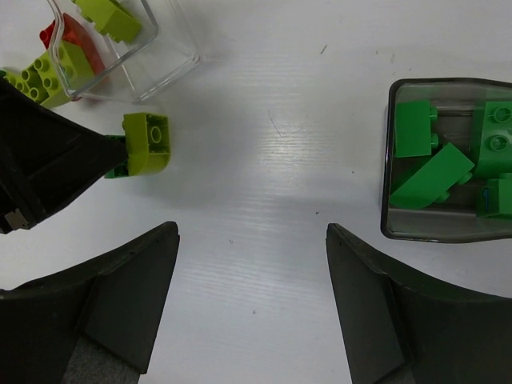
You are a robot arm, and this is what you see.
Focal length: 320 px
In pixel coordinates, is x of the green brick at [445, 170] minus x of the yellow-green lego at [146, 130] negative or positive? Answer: positive
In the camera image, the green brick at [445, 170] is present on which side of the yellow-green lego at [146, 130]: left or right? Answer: right
